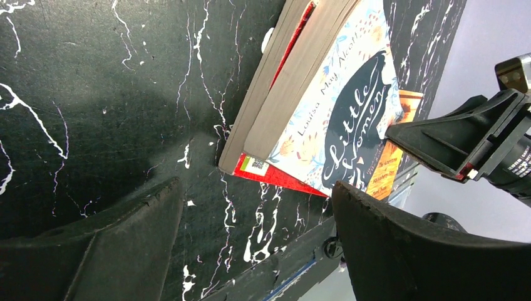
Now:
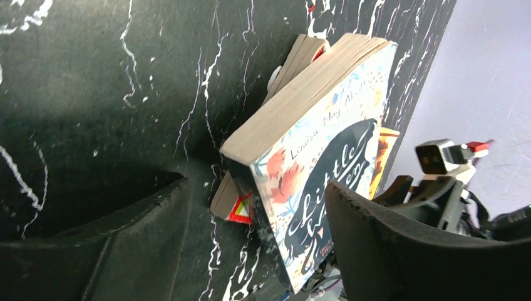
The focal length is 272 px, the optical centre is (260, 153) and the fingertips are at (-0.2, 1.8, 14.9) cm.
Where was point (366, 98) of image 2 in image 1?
[363, 43]
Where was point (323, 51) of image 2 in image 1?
[313, 6]
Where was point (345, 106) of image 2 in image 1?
[340, 66]
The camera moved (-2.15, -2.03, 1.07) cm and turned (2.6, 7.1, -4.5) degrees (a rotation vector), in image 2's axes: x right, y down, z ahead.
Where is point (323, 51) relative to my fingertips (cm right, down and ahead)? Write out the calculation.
In image 1: (313, 6)
Lens distortion: small
Corrected for the turn = (313, 6) rotated by (-2.6, -7.1, 4.5) degrees = (288, 27)
Disparity in x = 288 − 323 = -35 px
Pixels from centre = 288 − 260 = 28 px
Depth = (focal length × move right − pixels from centre × move ahead) / disparity = (272 × (-2.15) − 28 × 1.07) / (-35) = (-584.8 − 29.96) / (-35) = -614.76 / (-35) = 17.6 cm
Right of the camera = (x − centre x) × depth / focal length = (323 − 260) × 17.6 / 272 = 4.1 cm
Down from the camera = (y − centre y) × depth / focal length = (51 − 153) × 17.6 / 272 = -6.6 cm
Offset = (right, down, depth) − fingertips = (4.1, -6.6, 17.6) − (-0.2, 1.8, 14.9) = (4.3, -8.4, 2.7) cm
Between the fingers? no
